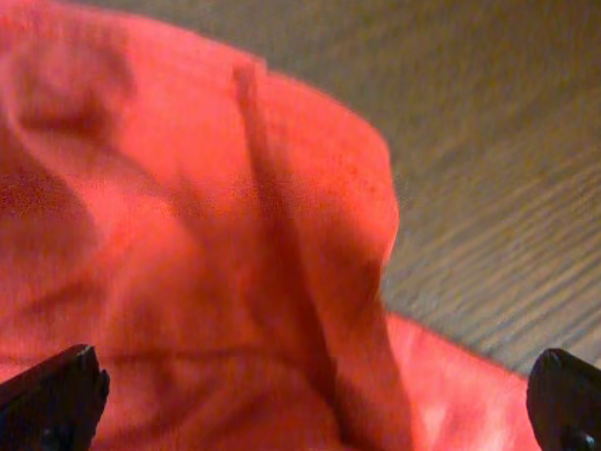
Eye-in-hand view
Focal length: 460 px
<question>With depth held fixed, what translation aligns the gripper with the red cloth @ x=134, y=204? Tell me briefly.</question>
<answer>61 mm left and 6 mm up, then it's aligned.</answer>
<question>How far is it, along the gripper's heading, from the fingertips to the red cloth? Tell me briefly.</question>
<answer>68 mm from the fingertips.</answer>
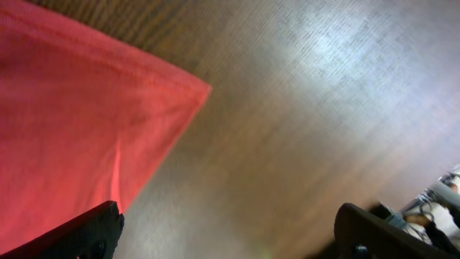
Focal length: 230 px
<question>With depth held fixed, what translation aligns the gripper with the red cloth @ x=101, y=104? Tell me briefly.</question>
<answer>81 mm left and 24 mm up, then it's aligned.</answer>
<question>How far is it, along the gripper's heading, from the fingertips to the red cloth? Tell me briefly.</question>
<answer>69 mm from the fingertips.</answer>
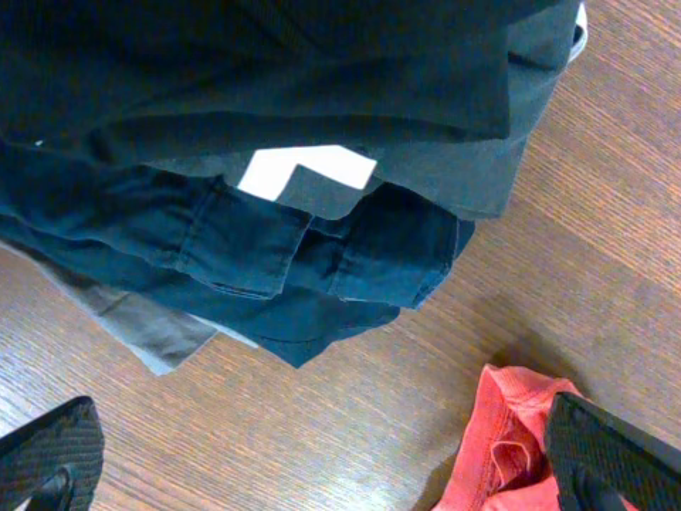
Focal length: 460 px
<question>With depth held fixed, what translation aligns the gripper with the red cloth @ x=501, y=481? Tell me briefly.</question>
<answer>97 mm right and 153 mm down, then it's aligned.</answer>
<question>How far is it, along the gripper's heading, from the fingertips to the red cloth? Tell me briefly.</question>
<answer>103 mm from the fingertips.</answer>
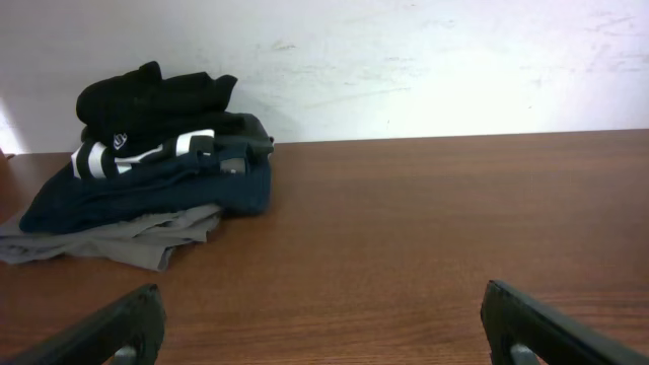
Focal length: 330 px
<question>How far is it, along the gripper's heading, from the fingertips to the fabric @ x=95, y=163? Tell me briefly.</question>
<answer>276 mm from the fingertips.</answer>
